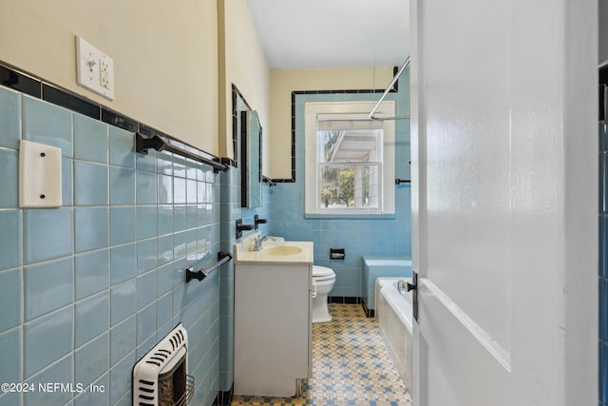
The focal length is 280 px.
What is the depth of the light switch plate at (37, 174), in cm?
53.2
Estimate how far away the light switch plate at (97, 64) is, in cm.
67.8
